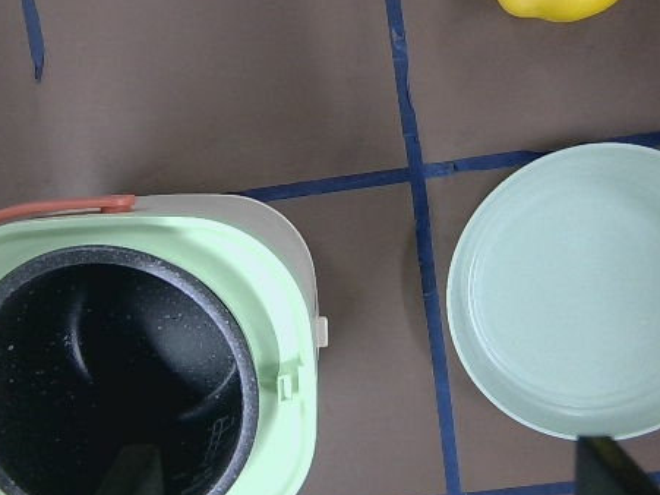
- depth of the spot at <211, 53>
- About 45.1 cm
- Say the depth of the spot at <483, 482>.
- About 49.9 cm
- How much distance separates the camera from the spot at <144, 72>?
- About 45.4 cm
